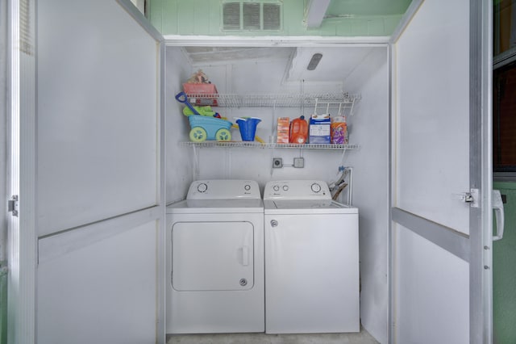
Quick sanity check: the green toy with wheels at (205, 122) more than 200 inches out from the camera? no
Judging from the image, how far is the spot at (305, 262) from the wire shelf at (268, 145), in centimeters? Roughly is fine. approximately 102 centimeters
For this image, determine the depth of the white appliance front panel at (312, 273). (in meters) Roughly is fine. approximately 1.89 meters
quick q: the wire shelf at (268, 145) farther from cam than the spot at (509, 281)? yes
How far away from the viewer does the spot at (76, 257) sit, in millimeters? approximately 1145 millimeters
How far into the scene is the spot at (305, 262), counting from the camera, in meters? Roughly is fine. approximately 1.89 meters
